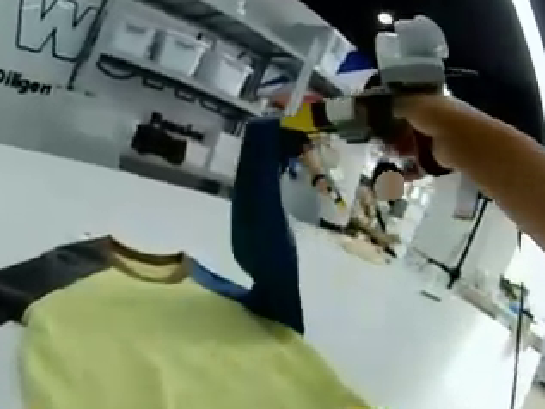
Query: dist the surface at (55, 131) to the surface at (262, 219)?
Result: 170.1 cm.
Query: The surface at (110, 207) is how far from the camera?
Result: 68.7 cm.
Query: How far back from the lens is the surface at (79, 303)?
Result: 31.0 cm.
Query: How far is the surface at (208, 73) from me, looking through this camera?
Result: 227.6 cm.
